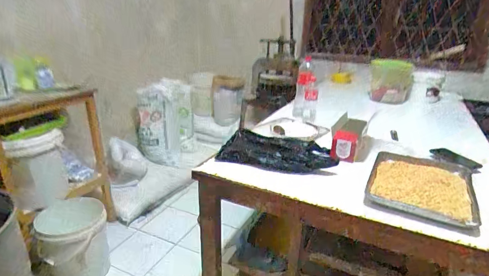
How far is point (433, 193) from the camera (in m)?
0.979
